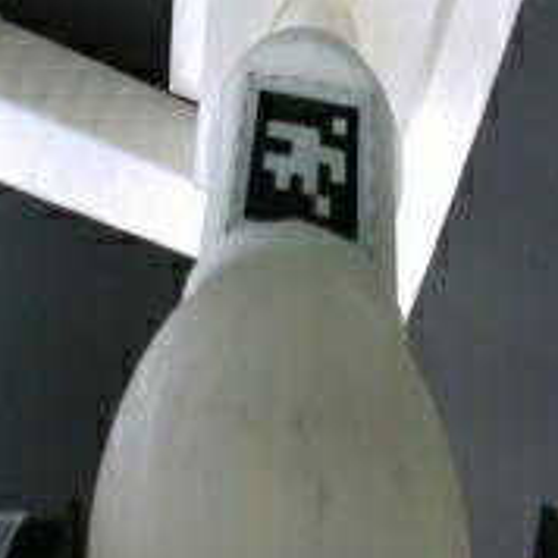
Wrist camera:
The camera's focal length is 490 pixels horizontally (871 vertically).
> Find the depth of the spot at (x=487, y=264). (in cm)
In camera coordinates, the spot at (x=487, y=264) has a depth of 23.1 cm.
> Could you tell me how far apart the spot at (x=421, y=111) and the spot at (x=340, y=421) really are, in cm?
A straight line from the spot at (x=421, y=111) to the spot at (x=340, y=421) would be 12.0 cm long.
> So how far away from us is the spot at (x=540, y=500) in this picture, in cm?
From the look of it, the spot at (x=540, y=500) is 29.2 cm from the camera.
